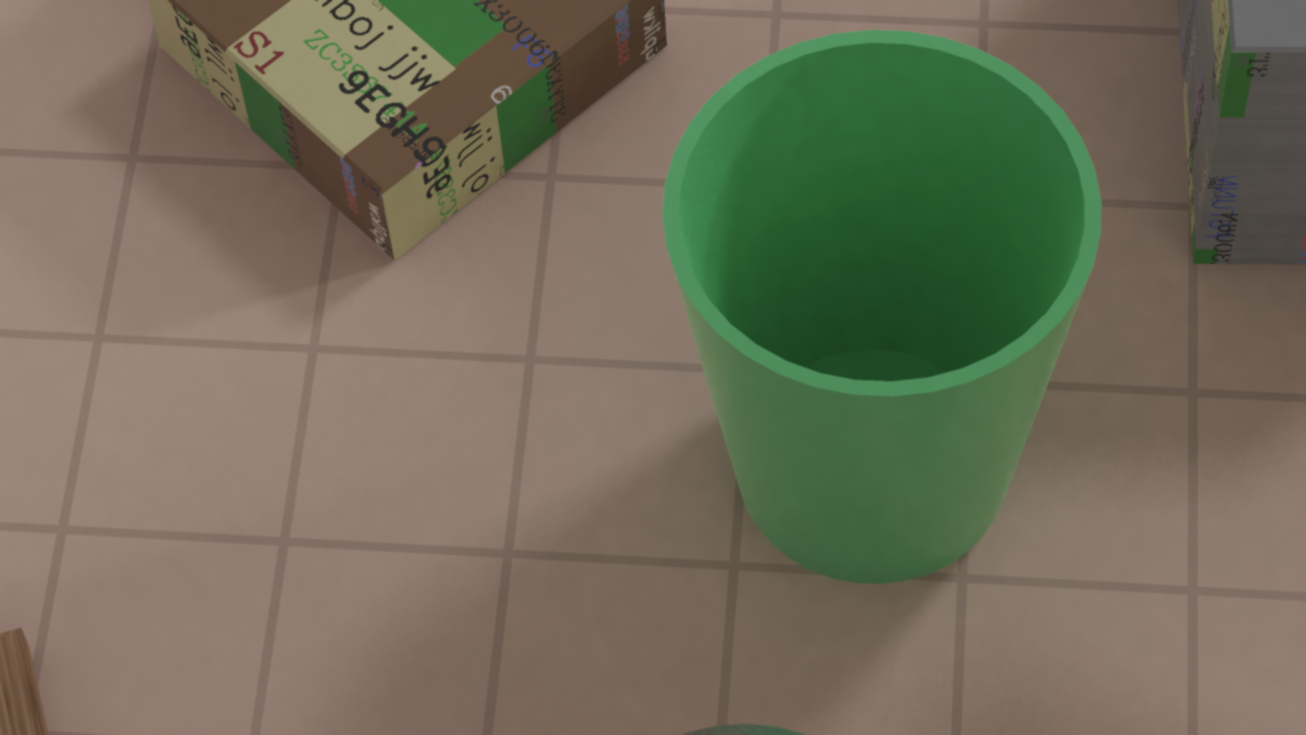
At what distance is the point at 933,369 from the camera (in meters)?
0.717

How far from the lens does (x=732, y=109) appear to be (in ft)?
2.116

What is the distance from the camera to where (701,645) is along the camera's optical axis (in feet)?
2.267

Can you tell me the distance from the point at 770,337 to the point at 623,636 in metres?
0.067

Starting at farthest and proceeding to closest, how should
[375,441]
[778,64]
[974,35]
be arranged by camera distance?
[974,35], [375,441], [778,64]

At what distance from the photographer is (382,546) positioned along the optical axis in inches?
27.76

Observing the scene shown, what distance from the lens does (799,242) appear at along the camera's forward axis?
27.07 inches

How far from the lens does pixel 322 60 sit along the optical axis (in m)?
0.735

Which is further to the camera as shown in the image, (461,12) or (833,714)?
(461,12)

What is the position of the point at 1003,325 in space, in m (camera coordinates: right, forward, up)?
(0.069, 0.688, 0.008)

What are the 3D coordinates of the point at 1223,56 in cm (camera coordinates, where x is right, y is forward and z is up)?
(11.2, 67.9, 6.1)

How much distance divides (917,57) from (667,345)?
0.345 feet

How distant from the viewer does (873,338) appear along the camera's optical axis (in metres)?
0.717

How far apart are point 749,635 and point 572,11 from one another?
142 millimetres

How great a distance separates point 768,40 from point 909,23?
1.24 inches

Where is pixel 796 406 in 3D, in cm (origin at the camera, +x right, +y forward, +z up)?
(2.6, 62.2, -0.7)

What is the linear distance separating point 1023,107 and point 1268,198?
8.8 cm

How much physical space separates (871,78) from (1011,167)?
0.031 metres

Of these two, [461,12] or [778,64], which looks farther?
[461,12]

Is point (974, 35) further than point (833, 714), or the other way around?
point (974, 35)

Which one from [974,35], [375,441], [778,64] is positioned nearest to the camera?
[778,64]

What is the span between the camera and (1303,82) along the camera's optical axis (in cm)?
67.4

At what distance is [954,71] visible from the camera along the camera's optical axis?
0.649 m
